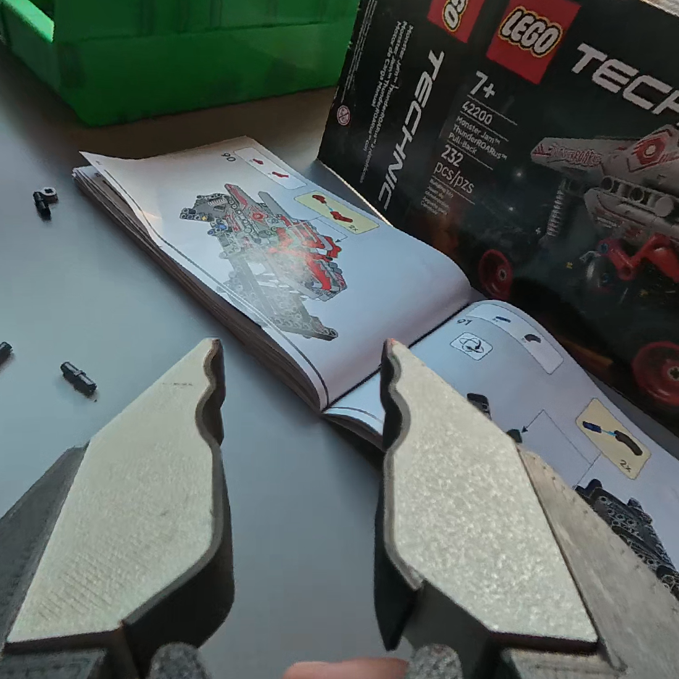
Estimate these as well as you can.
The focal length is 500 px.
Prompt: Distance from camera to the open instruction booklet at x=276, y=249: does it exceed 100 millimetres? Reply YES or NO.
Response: YES

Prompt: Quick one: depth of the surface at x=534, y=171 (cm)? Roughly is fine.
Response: Roughly 26 centimetres

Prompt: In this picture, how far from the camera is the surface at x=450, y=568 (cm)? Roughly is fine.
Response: Roughly 7 centimetres

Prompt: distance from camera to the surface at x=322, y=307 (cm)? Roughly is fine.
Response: Roughly 24 centimetres

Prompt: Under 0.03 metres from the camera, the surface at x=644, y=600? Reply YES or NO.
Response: NO

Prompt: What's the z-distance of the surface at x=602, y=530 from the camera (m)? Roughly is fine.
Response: Roughly 0.08 metres

